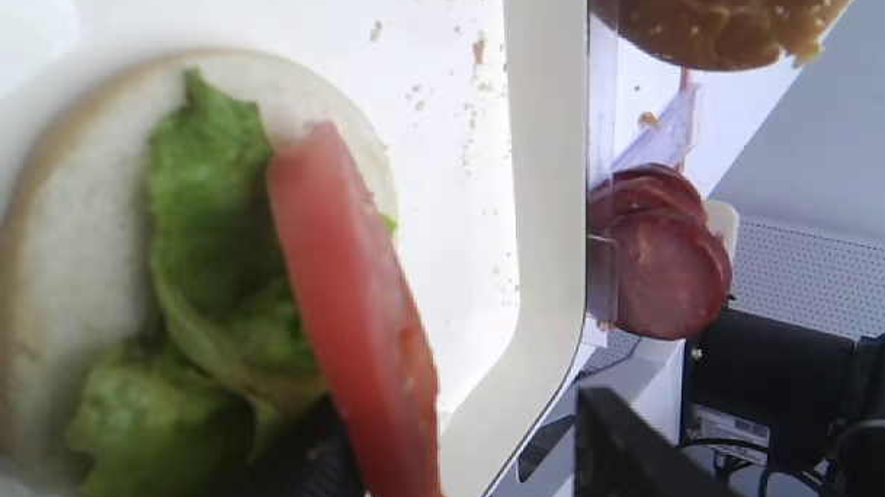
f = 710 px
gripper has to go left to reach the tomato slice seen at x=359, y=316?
yes
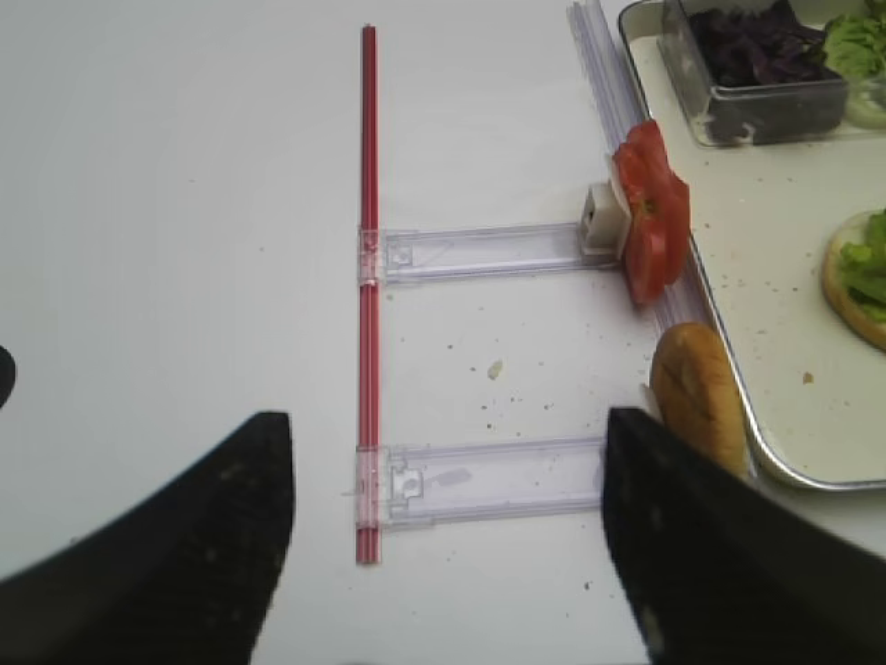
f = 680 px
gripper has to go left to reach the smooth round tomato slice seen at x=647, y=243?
no
